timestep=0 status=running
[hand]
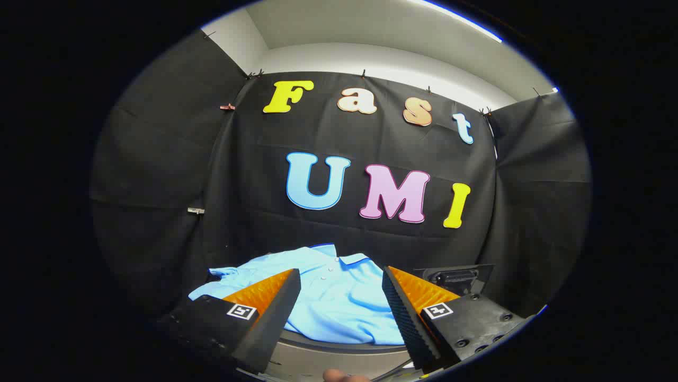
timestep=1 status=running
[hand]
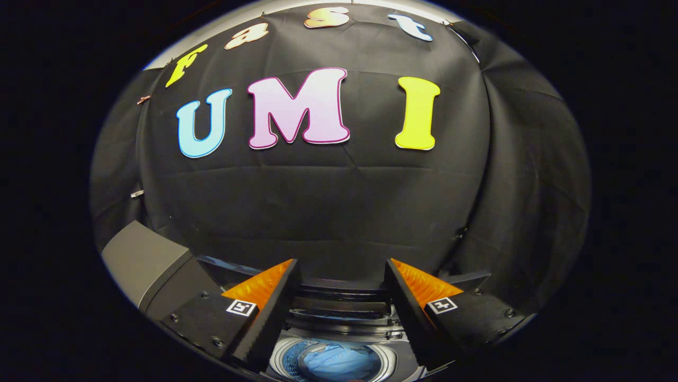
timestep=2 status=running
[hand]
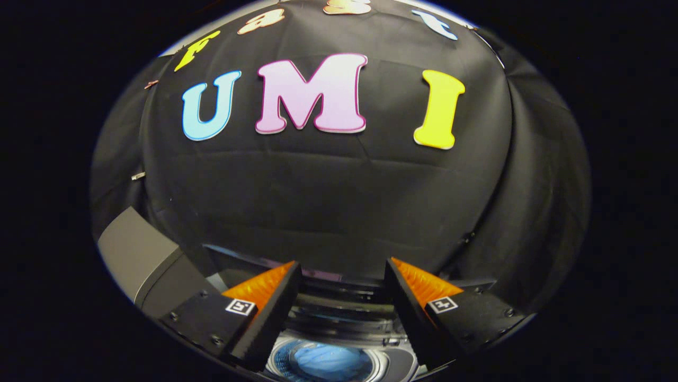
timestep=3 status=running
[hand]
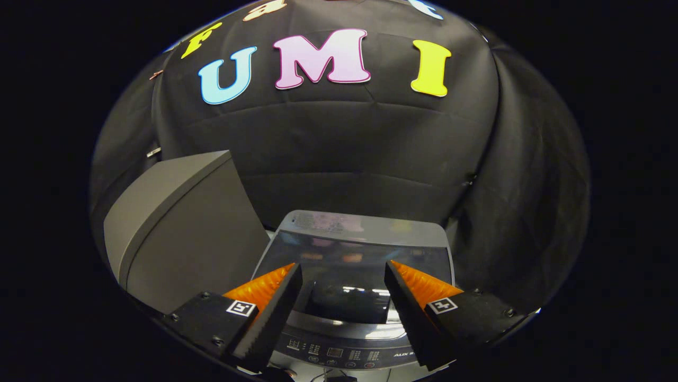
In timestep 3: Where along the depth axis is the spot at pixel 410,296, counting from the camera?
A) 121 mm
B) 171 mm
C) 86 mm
C
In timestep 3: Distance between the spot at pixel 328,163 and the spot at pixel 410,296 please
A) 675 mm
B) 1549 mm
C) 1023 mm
A
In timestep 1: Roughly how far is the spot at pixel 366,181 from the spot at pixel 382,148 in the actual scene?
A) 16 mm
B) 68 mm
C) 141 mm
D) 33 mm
C
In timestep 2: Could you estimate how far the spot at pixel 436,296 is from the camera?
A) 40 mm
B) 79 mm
B
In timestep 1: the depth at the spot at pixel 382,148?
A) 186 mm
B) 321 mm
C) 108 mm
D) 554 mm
D
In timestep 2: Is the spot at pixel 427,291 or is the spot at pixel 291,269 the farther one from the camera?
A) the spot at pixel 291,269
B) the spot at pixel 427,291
A
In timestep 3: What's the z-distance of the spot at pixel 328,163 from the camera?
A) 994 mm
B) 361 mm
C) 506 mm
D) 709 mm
D
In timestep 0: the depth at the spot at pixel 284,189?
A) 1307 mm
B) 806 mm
B
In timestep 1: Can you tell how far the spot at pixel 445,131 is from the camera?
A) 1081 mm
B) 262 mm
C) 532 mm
C
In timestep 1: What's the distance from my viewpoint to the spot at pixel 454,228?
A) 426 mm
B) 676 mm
B
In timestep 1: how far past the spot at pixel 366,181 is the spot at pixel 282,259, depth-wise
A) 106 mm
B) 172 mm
A
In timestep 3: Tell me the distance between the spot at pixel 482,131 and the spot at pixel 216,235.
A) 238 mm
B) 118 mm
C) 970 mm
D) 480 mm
C
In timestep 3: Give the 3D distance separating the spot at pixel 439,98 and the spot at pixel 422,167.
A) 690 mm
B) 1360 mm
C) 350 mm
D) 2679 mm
C
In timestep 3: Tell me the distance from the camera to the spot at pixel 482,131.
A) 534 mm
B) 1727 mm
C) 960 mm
A
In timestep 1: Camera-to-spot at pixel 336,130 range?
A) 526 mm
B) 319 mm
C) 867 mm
A
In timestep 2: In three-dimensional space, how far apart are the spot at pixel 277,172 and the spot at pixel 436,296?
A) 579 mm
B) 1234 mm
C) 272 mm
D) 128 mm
A
